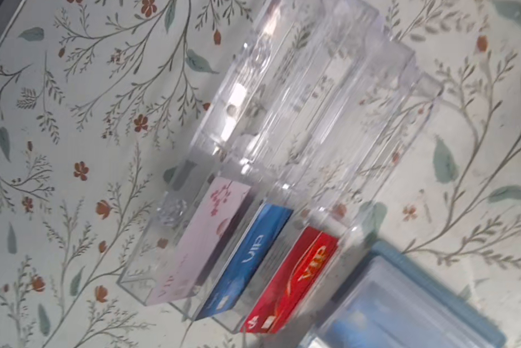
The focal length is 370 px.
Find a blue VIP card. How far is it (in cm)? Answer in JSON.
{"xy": [272, 214], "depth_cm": 24.1}
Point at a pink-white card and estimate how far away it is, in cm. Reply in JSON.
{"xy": [224, 196], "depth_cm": 22.2}
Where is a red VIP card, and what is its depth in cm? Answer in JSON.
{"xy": [313, 249], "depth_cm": 26.1}
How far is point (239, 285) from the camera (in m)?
0.265
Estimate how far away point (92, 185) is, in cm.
34.5
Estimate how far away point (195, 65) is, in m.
0.306
